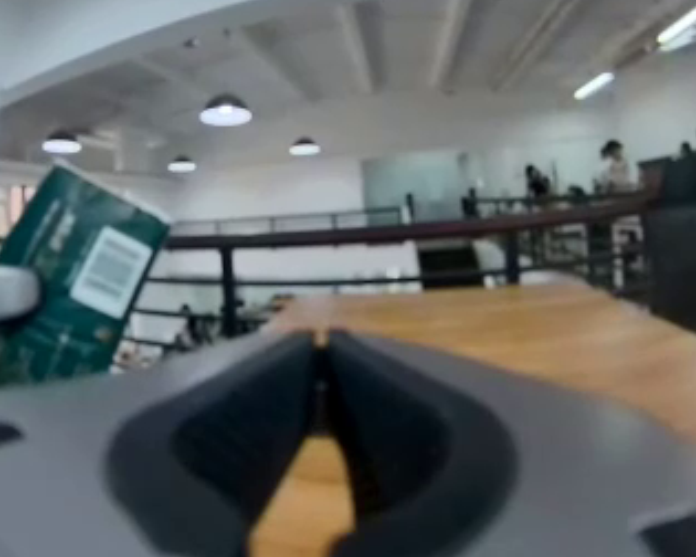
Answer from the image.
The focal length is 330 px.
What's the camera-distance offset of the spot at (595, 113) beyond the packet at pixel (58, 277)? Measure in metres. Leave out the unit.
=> 5.37
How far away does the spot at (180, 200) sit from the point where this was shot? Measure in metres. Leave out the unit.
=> 6.92
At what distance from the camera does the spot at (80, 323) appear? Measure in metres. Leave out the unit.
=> 0.15
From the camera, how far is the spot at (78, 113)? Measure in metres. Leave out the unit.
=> 4.69
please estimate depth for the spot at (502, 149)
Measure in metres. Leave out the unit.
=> 6.00
